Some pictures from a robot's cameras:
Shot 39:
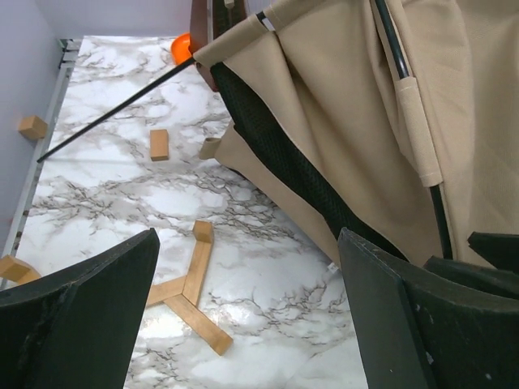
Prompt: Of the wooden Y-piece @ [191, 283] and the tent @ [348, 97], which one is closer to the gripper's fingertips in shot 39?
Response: tent

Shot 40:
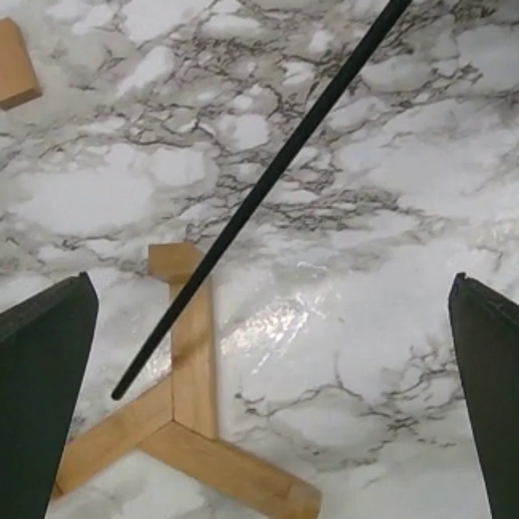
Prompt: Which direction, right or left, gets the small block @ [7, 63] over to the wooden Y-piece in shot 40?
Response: right

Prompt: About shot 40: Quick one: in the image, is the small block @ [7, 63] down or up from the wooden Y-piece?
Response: up

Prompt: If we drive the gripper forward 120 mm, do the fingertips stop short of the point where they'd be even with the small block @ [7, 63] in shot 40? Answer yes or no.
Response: Yes

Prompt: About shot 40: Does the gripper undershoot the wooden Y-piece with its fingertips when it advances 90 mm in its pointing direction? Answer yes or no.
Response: No

